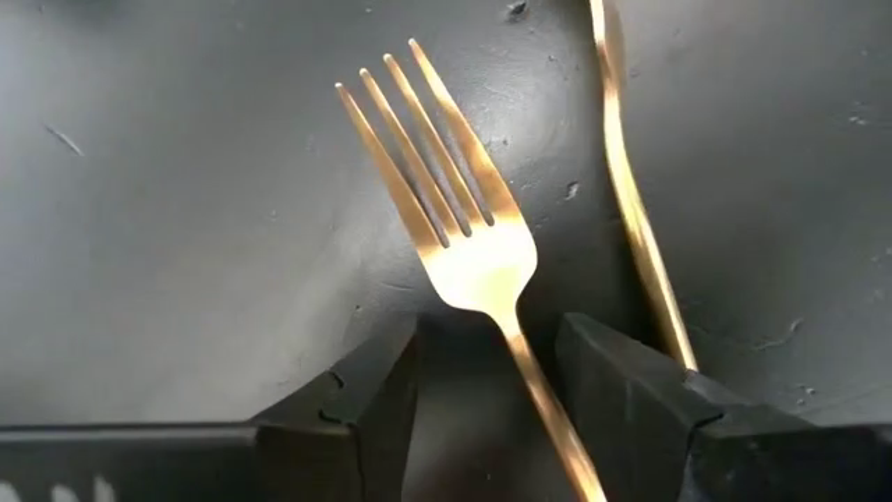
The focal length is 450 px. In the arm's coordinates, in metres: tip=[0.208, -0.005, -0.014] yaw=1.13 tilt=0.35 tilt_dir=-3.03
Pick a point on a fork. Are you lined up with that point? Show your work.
Fork: at (478, 262)
Where the gripper would land: (491, 334)
Offset right in the picture ≈ -0.003 m
Offset up in the picture ≈ 0.018 m
Picture right, in the arm's axes = (cos(yaw), sin(yaw)) = (cos(1.13), sin(1.13)) = (0.427, 0.904)
Picture up, in the arm's axes = (-sin(yaw), cos(yaw)) = (-0.904, 0.427)
Move = offset right · picture right + offset up · picture up = -0.003 · (0.427, 0.904) + 0.018 · (-0.904, 0.427) = (-0.018, 0.005) m
Target = tip + move = (0.208, -0.005) + (-0.018, 0.005) = (0.190, 0.000) m
Length of the move = √((-0.018)² + 0.005²) = 0.019 m
Lined up (within 0.02 m)? 0.019 < 0.02, so yes
